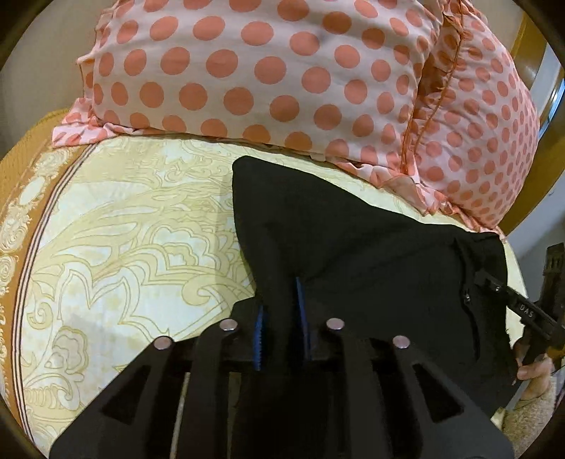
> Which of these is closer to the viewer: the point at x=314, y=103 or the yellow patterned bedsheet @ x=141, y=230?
The yellow patterned bedsheet @ x=141, y=230
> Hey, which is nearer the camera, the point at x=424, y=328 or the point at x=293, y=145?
The point at x=424, y=328
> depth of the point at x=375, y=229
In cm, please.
Approximately 15.3 cm
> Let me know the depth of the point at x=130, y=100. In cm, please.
Approximately 15.1 cm
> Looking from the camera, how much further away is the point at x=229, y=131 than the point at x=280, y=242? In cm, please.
Approximately 7.1 cm
